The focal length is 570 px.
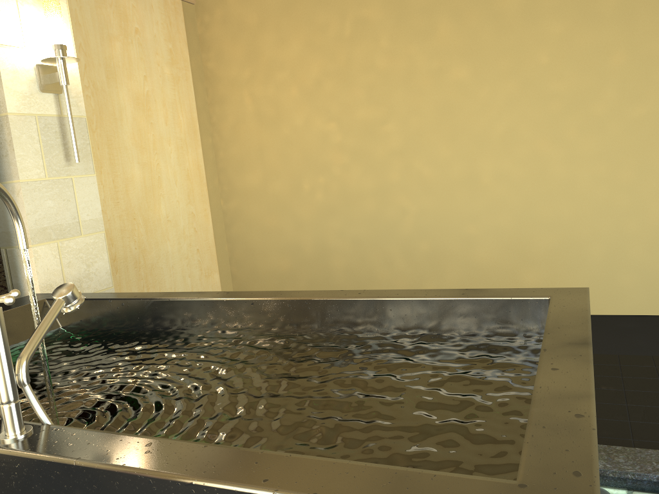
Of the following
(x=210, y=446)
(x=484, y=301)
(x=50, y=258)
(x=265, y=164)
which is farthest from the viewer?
(x=265, y=164)

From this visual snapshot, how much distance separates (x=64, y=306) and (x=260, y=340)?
28.6 inches

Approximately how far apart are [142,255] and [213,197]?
963 mm

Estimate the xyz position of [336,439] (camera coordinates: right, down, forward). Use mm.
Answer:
(14, 385, 1091)

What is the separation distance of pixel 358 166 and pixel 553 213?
1.38 meters

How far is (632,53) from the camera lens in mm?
3379

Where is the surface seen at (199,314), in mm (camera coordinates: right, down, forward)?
(-445, 261, 1960)

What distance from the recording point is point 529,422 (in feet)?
2.73

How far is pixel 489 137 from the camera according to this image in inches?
149

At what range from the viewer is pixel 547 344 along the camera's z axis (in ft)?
3.75

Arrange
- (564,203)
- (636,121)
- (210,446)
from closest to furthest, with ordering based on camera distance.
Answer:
(210,446) → (636,121) → (564,203)

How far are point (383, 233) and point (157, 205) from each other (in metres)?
1.62

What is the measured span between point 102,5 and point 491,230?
2.92 m

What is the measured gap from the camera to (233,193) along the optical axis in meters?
4.64

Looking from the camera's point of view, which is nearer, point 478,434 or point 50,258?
point 478,434

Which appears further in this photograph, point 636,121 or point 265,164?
point 265,164

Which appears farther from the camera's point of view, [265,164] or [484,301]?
[265,164]

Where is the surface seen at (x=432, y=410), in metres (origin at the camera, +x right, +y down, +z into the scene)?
(0.21, 0.35, 1.17)

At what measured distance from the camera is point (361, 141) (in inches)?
163

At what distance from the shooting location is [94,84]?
3515mm

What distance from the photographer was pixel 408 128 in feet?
13.1

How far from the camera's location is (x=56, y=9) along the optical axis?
2724 millimetres

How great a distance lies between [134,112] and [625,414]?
3.32 meters
